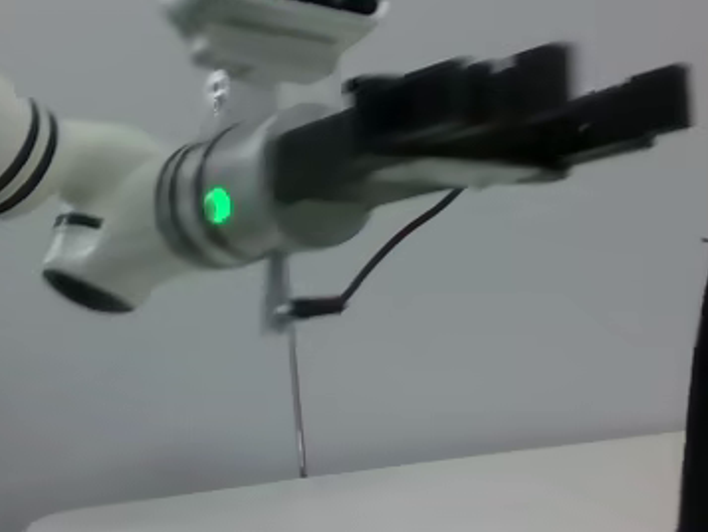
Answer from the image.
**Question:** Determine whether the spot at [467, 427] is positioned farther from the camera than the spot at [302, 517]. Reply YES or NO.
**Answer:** YES

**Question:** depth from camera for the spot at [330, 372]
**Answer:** The depth of the spot at [330, 372] is 858 mm.

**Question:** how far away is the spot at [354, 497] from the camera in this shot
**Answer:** The range from the camera to the spot at [354, 497] is 776 mm.

